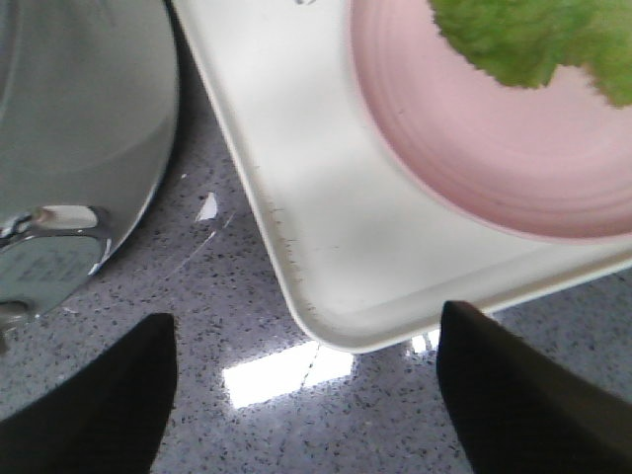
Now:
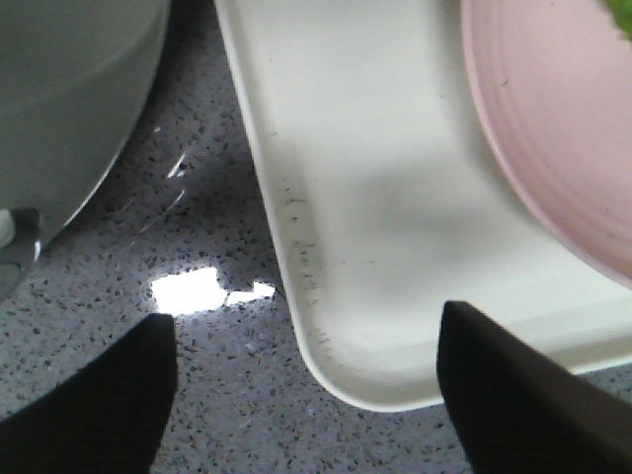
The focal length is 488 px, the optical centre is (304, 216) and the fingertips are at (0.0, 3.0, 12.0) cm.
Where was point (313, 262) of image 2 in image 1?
[296, 252]
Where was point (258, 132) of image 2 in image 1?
[244, 167]
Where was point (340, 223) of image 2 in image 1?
[311, 223]
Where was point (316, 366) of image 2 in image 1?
[306, 326]
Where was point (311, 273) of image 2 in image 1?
[295, 259]
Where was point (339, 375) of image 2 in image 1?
[324, 332]
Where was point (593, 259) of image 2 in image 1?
[493, 223]
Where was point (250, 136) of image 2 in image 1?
[239, 170]
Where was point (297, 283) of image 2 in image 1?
[285, 267]
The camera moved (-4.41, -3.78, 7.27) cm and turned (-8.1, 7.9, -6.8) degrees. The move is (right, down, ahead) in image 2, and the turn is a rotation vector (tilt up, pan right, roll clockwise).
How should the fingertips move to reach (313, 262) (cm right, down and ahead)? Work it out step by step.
Same point in image 1: (296, 252)
Lens distortion: small
Without the rotation = (296, 252) rotated by (8.1, -7.9, 6.8) degrees = (228, 178)
Shift in x = 228 − 313 = -85 px
Pixels from centre = 228 − 304 = -76 px
Depth = (focal length × move right − pixels from centre × move ahead) ÷ shift = (488 × (-4.41) − (-76) × 7.27) ÷ (-85) = (-2152.08 − (-552.52)) ÷ (-85) = -1599.56 ÷ (-85) = 18.8 cm
Right of the camera = (x − centre x) × depth ÷ focal length = (313 − 304) × 18.8 ÷ 488 = 0.3 cm
Down from the camera = (y − centre y) × depth ÷ focal length = (262 − 216) × 18.8 ÷ 488 = 1.8 cm
From the fingertips = (right, down, depth) − fingertips = (0.3, 1.8, 18.8) − (0.0, 3.0, 12.0) = (0.3, -1.2, 6.8) cm
Is that point where the fingertips would close? no
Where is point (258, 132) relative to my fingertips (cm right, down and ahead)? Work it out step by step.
Same point in image 1: (244, 167)
Lens distortion: small
Without the rotation = (244, 167) rotated by (8.1, -7.9, 6.8) degrees = (182, 82)
Shift in x = 182 − 258 = -76 px
Pixels from centre = 182 − 304 = -122 px
Depth = (focal length × move right − pixels from centre × move ahead) ÷ shift = (488 × (-4.41) − (-122) × 7.27) ÷ (-76) = (-2152.08 − (-886.94)) ÷ (-76) = -1265.14 ÷ (-76) = 16.6 cm
Right of the camera = (x − centre x) × depth ÷ focal length = (258 − 304) × 16.6 ÷ 488 = -1.6 cm
Down from the camera = (y − centre y) × depth ÷ focal length = (132 − 216) × 16.6 ÷ 488 = -2.9 cm
From the fingertips = (right, down, depth) − fingertips = (-1.6, -2.9, 16.6) − (0.0, 3.0, 12.0) = (-1.6, -5.9, 4.6) cm
Is that point where the fingertips would close? no
